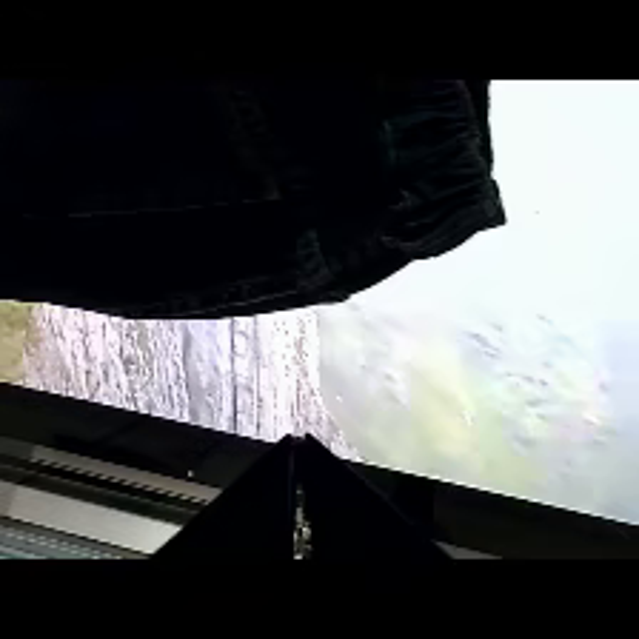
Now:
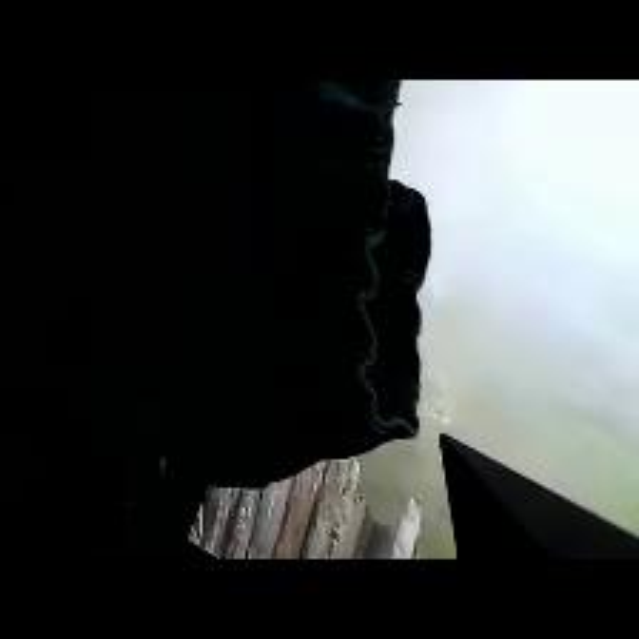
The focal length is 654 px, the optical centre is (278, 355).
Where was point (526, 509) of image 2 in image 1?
on the gripper
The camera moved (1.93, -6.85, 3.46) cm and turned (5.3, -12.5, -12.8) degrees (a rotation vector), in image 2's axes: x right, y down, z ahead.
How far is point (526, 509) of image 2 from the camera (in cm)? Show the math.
In image 1: it moves with the camera, so can't triangulate
Estimated depth ≈ 15.4 cm
